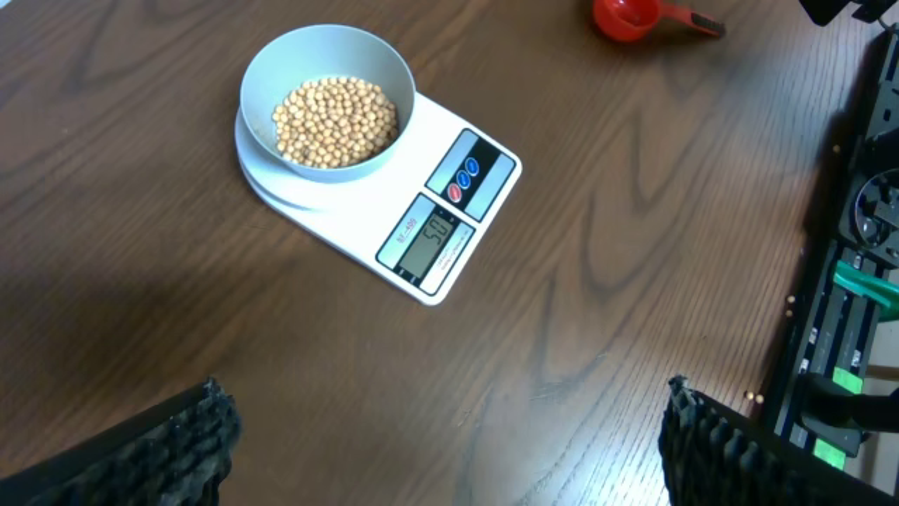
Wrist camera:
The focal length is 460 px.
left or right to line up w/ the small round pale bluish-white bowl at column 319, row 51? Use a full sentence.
Aligning the TCP with the small round pale bluish-white bowl at column 319, row 51 requires a shift to the left.
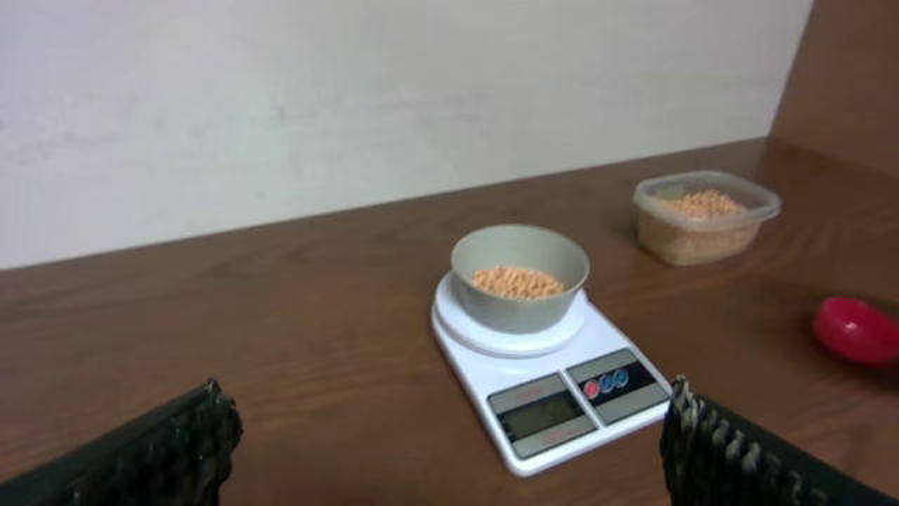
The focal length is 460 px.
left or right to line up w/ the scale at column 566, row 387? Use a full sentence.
Aligning the TCP with the scale at column 566, row 387 requires a shift to the right.
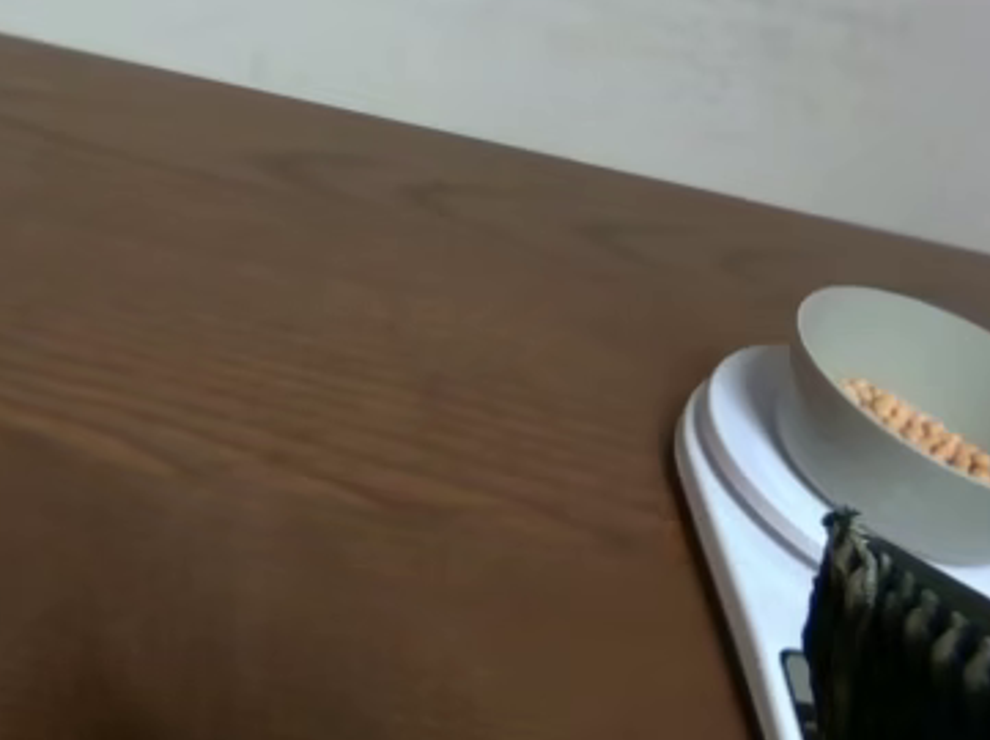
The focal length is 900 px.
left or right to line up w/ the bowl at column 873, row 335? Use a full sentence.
Aligning the TCP with the bowl at column 873, row 335 requires a shift to the right.
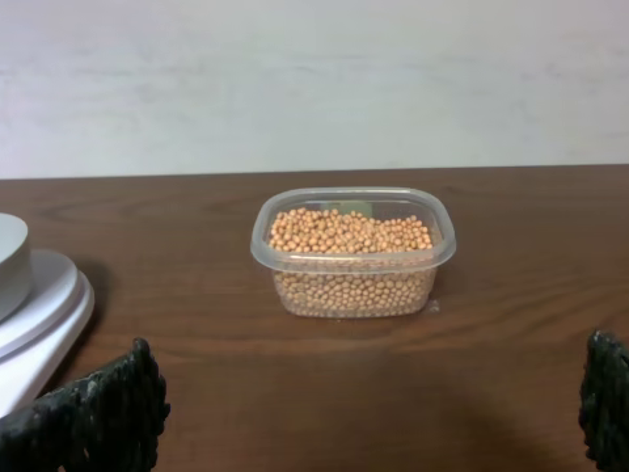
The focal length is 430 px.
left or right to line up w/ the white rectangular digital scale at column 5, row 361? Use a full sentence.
Aligning the TCP with the white rectangular digital scale at column 5, row 361 requires a shift to the left.
